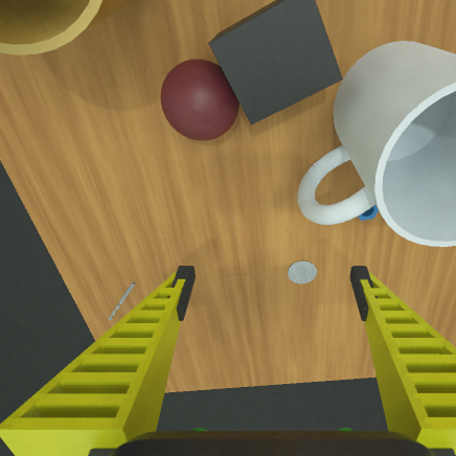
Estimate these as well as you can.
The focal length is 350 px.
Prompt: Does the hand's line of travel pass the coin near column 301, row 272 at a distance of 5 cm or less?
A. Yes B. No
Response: B.

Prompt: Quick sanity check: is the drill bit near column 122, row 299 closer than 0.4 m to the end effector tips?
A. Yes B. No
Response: A.

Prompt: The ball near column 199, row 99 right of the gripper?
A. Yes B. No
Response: B.

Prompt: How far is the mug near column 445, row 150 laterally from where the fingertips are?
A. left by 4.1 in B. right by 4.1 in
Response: B.

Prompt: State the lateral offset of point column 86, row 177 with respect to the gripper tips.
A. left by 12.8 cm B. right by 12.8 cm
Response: A.

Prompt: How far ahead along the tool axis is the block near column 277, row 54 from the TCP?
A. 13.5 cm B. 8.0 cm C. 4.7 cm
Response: C.

